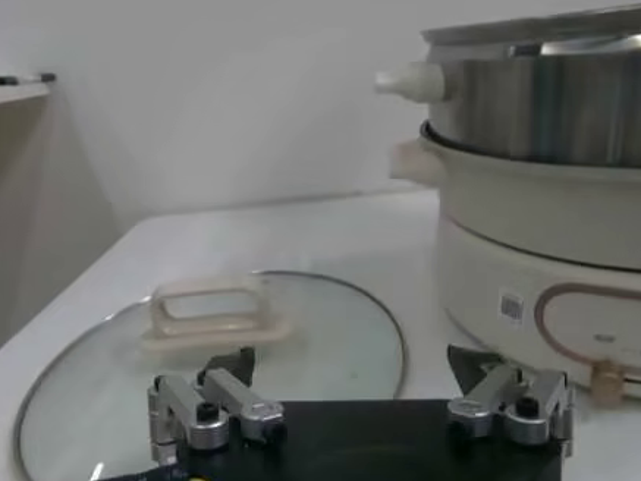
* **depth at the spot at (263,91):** 67.7 centimeters.
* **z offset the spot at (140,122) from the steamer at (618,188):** 46.2 centimeters.
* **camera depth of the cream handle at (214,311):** 37.9 centimeters.
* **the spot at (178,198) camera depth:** 74.1 centimeters.
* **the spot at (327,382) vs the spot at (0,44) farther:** The spot at (0,44).
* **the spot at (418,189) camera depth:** 71.3 centimeters.
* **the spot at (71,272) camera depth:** 79.3 centimeters.
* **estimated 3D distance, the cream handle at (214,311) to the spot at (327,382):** 10.6 centimeters.
